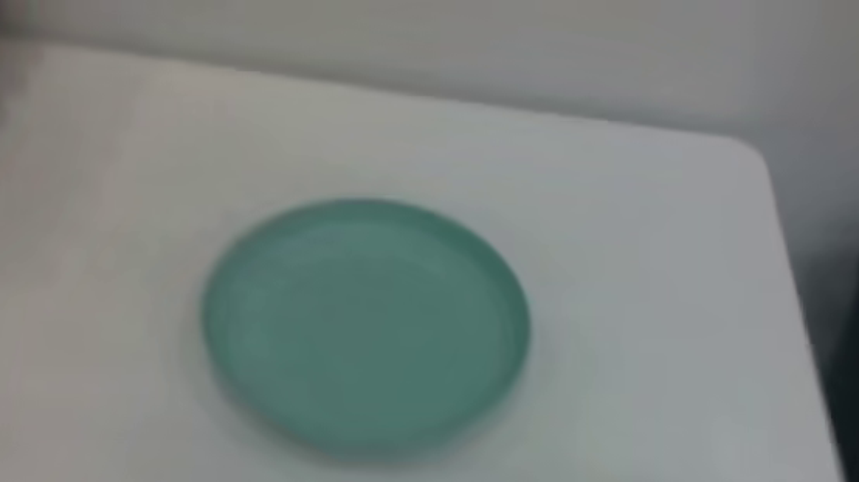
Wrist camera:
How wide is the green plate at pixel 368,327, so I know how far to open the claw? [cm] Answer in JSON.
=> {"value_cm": 20.6}
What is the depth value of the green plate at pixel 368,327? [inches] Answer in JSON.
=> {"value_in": 23.9}
